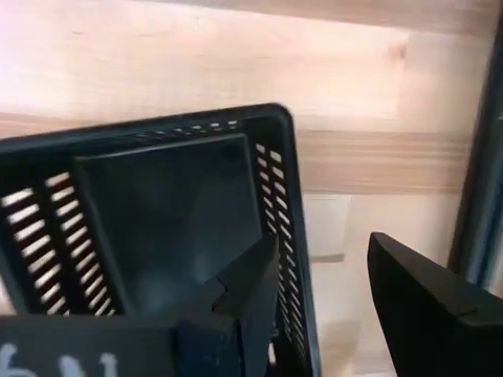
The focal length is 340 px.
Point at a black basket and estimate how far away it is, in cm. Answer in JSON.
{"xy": [64, 187], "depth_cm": 15.2}
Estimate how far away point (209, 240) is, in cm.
19.3
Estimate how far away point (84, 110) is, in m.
0.17
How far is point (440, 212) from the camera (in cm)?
23.0
